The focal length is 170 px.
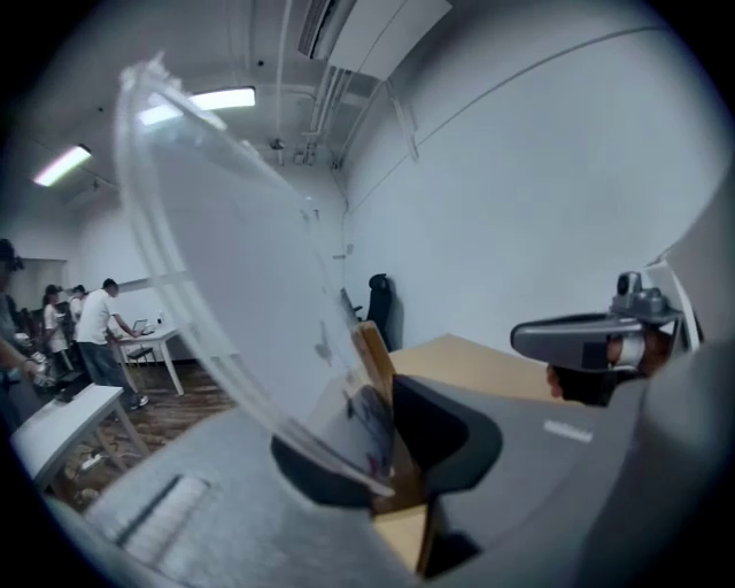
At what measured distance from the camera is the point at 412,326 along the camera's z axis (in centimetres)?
142.7

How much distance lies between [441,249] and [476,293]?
359 mm

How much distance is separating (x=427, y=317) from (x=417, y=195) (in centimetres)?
91.2

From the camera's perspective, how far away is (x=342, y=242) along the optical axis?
2.594 meters

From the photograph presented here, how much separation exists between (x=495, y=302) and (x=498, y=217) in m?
0.418

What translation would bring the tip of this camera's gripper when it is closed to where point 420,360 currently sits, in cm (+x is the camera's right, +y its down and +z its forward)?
(22.4, 28.1, 68.8)

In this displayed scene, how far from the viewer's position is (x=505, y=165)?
58.0 centimetres

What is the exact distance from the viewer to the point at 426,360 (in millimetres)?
788

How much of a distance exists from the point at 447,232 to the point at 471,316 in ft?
1.715

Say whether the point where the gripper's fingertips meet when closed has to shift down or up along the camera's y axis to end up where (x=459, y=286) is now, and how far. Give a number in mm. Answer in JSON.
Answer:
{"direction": "up", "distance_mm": 84}

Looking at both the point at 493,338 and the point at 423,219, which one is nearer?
the point at 493,338

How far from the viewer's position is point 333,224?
8.234 feet

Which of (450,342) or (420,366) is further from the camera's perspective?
(450,342)

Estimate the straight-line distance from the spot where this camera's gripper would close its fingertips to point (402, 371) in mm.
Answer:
687

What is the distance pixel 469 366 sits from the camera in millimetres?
677

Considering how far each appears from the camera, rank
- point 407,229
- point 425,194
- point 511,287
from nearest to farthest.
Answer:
point 511,287 → point 425,194 → point 407,229

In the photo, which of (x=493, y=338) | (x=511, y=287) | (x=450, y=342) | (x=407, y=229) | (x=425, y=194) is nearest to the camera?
(x=511, y=287)

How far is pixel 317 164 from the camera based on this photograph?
227.2 centimetres

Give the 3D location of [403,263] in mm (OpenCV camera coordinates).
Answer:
(259, -240, 1452)

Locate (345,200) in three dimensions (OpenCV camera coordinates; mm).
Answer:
(-444, -1440, 2525)

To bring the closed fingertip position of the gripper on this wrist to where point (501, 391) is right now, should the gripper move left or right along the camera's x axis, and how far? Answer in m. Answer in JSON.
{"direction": "right", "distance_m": 0.452}

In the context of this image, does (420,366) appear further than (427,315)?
No

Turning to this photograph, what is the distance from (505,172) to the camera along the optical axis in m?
0.592

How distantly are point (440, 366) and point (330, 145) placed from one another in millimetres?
2798

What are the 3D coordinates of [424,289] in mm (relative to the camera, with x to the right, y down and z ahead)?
(379, -12, 1257)

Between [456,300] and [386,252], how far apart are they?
2.916 feet

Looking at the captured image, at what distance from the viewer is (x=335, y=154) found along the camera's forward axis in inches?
83.04
